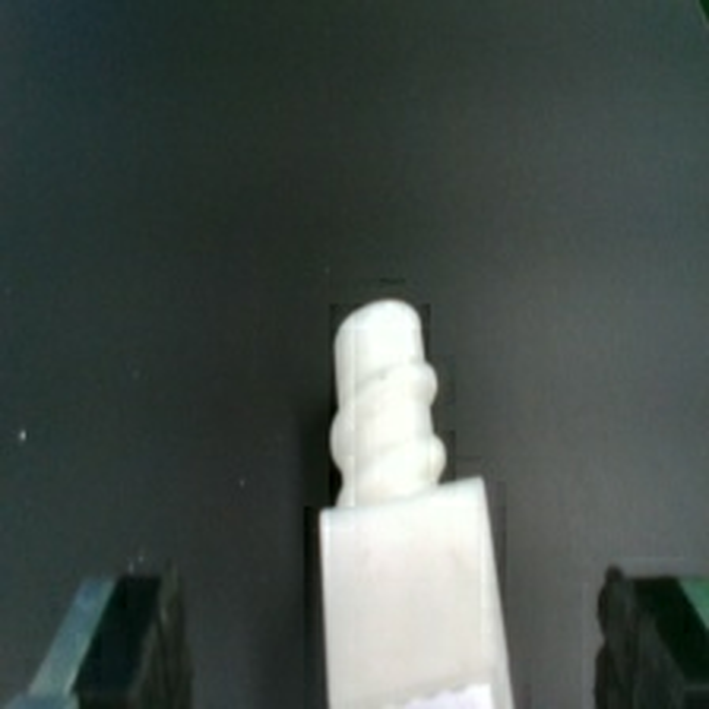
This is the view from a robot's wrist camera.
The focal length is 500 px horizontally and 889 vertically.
- the spot at pixel x=210, y=83 camera distance: 0.152 m.
- the spot at pixel x=45, y=330 distance to camera: 0.130 m.
- the spot at pixel x=476, y=156 distance to camera: 0.150 m.
- the spot at pixel x=308, y=400 distance to camera: 0.128 m.
